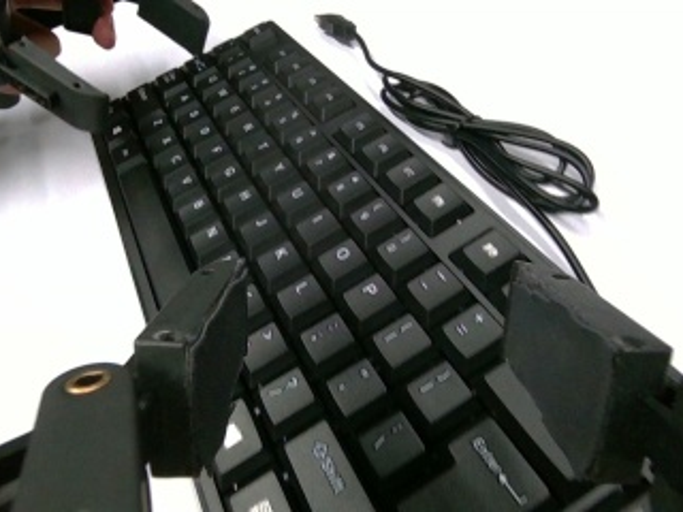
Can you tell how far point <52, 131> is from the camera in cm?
29.4 cm
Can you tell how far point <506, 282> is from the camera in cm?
14.9 cm
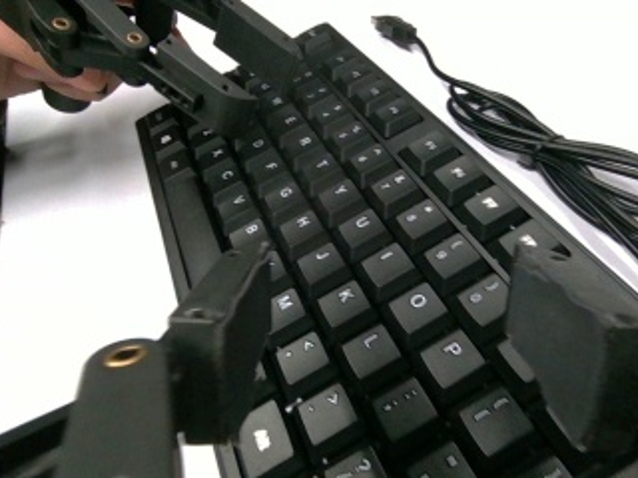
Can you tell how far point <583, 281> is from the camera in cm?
7.3 cm
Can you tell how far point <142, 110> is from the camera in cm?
28.5 cm
